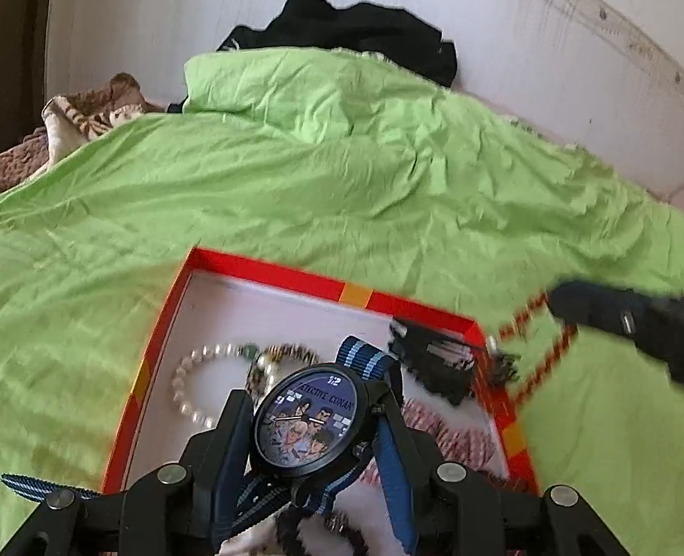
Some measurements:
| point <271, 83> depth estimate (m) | 0.51 |
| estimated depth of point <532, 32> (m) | 0.65 |
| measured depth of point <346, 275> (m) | 0.37 |
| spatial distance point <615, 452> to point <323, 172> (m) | 0.46 |
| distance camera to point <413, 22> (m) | 0.62 |
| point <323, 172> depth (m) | 0.45 |
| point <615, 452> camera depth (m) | 0.29 |
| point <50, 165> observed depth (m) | 0.34 |
